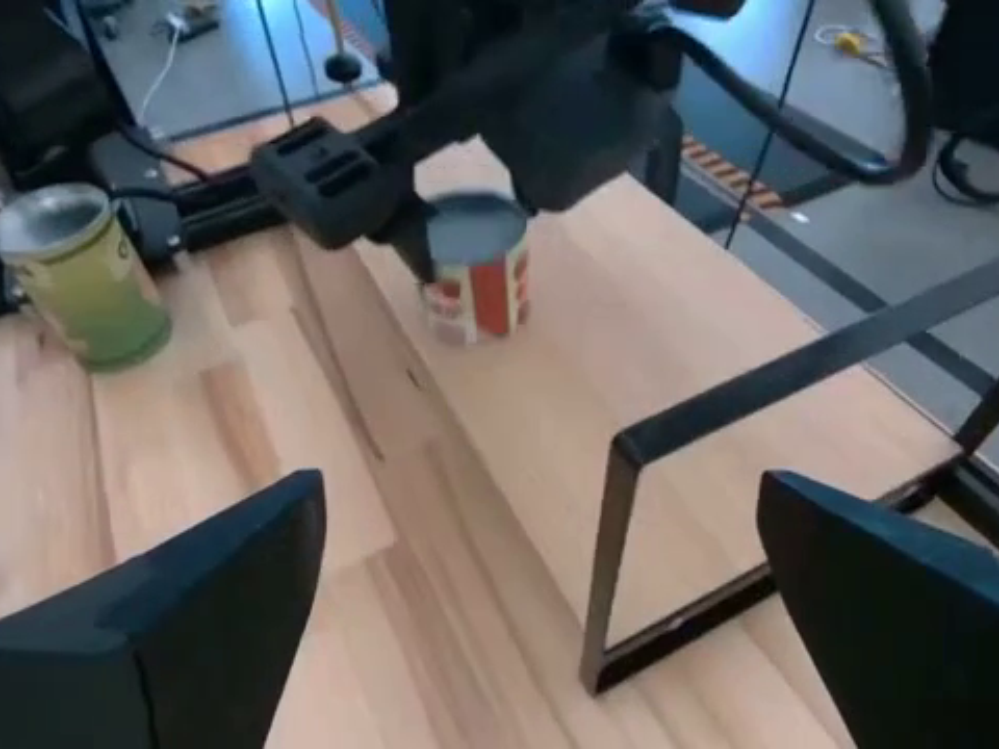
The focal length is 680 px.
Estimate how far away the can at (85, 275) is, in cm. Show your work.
Physical size ≈ 6.7 cm
Edge pixels: (35, 311), (130, 243)
Size in pixels = sqrt((130 - 35)^2 + (311 - 243)^2) = 117 px
Depth = focal length * physical size / size in pixels = 680 * 6.7 / 117 = 38.9 cm
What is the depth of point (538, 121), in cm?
24.3
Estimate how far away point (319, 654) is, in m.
0.311
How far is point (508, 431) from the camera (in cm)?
33.4
